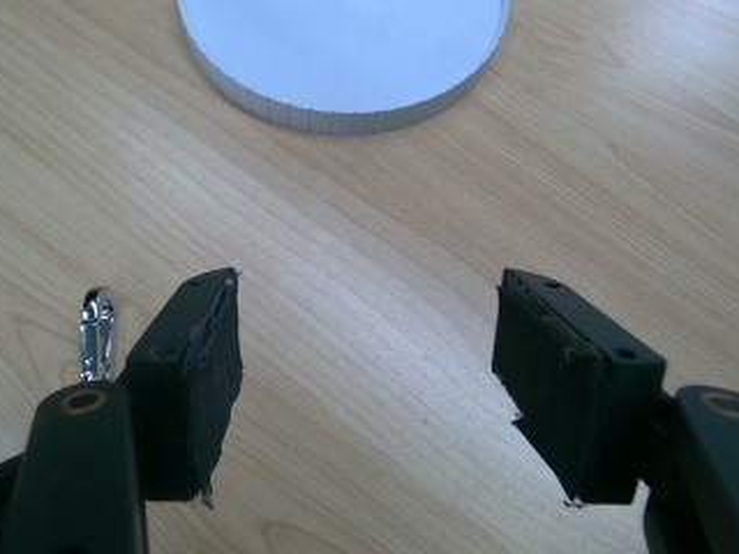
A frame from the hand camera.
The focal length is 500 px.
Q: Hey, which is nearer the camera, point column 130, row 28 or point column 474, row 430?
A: point column 474, row 430
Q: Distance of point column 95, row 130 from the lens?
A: 22.6 centimeters
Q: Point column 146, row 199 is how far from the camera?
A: 21.6 centimeters
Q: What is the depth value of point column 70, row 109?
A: 22.8 centimeters
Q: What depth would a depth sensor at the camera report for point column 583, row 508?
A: 19.3 centimeters
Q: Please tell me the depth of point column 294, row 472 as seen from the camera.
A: 18.5 centimeters
